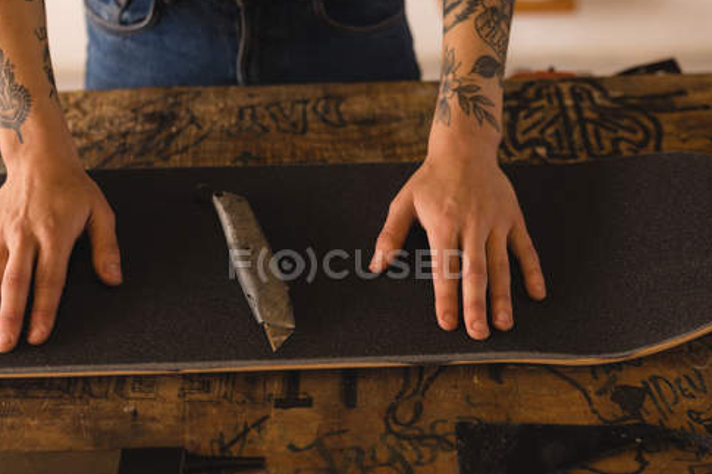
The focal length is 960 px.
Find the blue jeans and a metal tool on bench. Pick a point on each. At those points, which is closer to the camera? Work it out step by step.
Blue jeans: pixel (245, 22), depth: about 106.9 cm
Metal tool on bench: pixel (251, 269), depth: about 85.7 cm
Comparison: 85.7 < 106.9
Answer: metal tool on bench
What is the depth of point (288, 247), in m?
0.895
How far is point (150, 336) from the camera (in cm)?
82.1
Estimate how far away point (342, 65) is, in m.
1.138
